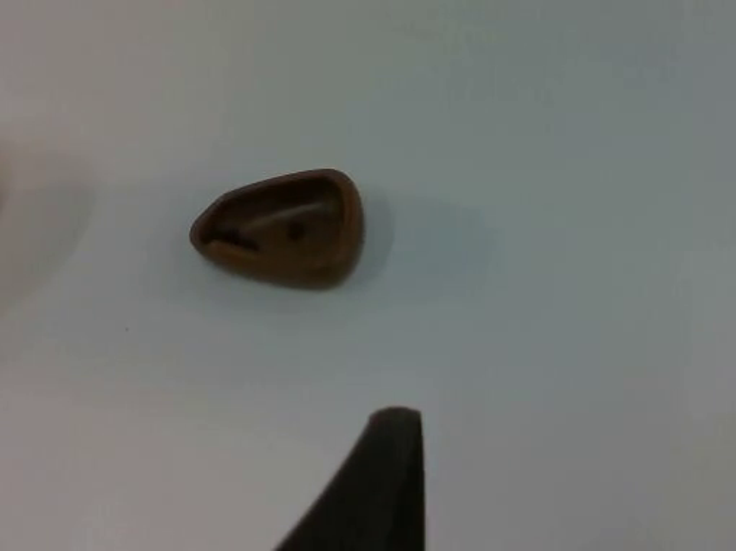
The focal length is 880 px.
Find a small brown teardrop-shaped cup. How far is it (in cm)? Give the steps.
Pixel: (282, 230)
Edges: (191, 229), (364, 229)
Size in pixels = 364 - 191 = 173 px
True size ≈ 9.7 cm
Depth = focal length · true size / size in pixels = 880 · 9.7 / 173 = 49.3 cm
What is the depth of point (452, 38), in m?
0.616
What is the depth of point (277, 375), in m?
0.445
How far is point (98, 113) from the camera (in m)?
0.580
